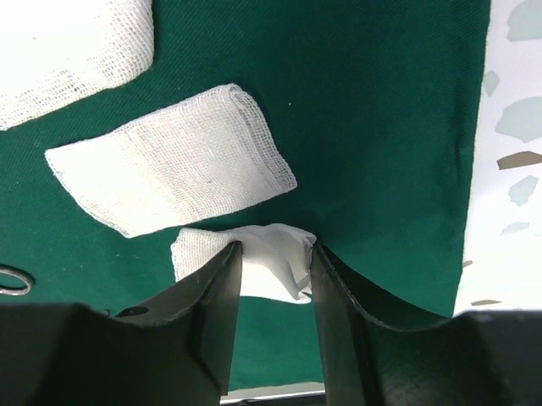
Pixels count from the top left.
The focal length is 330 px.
The image puts the spot at pixel column 500, row 158 at a depth of 12 centimetres.
The scene depth at the spot at pixel column 451, row 118 is 10 centimetres.
Out of the spot at pixel column 373, row 222 and the spot at pixel column 161, row 172, closest to the camera is the spot at pixel column 161, row 172.
